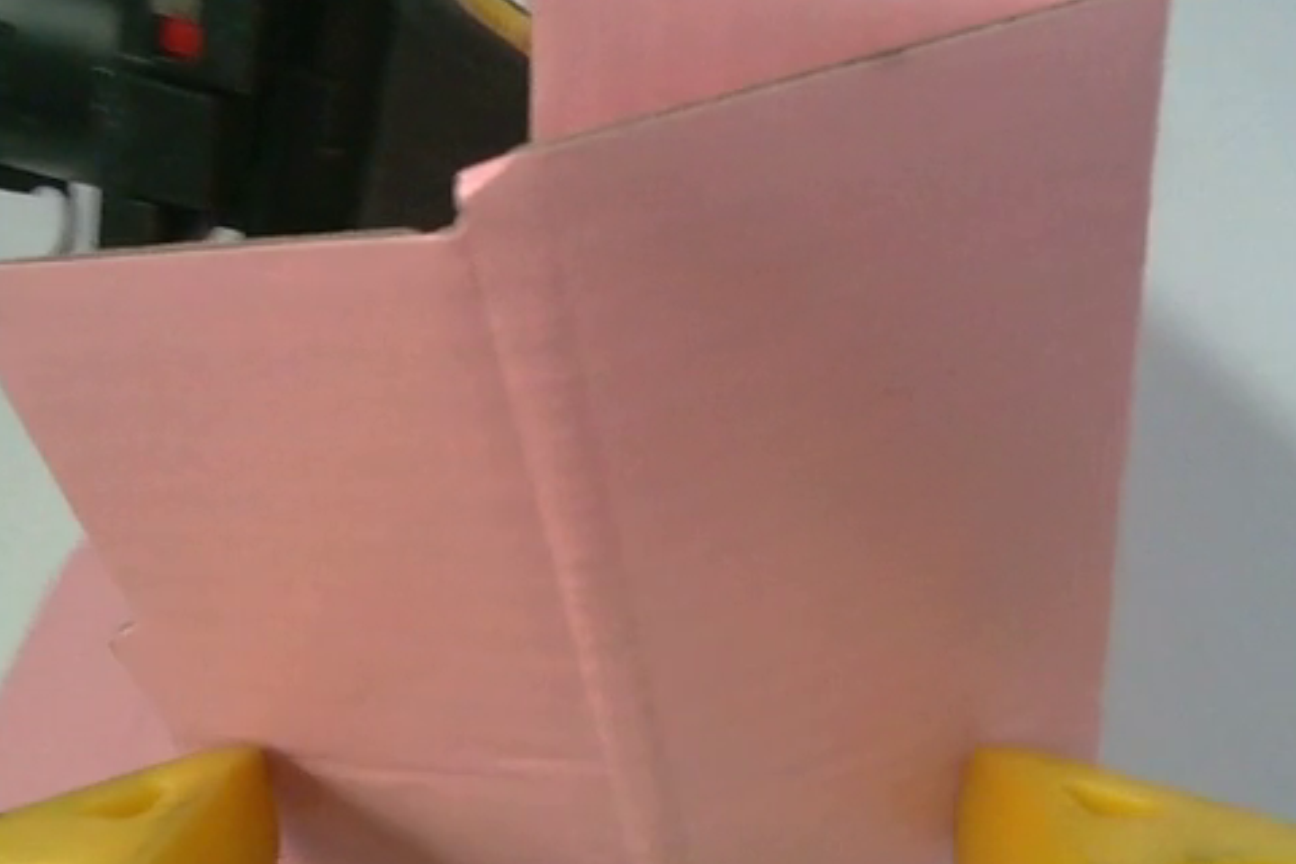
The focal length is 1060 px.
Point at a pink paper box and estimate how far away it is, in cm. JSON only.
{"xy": [622, 533], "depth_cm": 7.7}
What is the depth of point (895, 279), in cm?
7.4
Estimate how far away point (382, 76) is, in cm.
19.1
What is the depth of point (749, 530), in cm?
8.1
